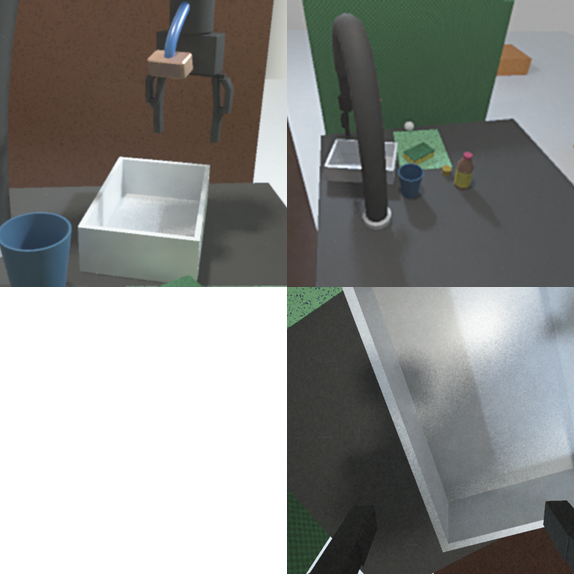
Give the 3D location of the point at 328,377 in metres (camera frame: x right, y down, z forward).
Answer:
(-0.101, -0.053, 0.269)

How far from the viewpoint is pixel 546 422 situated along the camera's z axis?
0.865ft

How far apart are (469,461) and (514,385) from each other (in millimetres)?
91

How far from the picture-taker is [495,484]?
28.7 centimetres

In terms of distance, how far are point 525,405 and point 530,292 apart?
10.2 centimetres

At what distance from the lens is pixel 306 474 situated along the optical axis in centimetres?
30.2

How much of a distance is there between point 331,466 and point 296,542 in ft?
1.44

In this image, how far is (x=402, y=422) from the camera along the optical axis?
20.3 centimetres

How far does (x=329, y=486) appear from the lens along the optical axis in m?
0.30

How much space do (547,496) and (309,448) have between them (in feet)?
0.82

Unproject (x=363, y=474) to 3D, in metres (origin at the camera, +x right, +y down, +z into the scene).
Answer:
(-0.074, 0.049, 0.297)

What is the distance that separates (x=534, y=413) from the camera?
26.2cm

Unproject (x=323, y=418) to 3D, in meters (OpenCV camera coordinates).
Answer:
(-0.112, -0.012, 0.282)

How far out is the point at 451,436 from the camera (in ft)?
0.90

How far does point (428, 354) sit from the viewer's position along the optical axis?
253 millimetres

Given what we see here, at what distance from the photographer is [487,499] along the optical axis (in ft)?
0.90
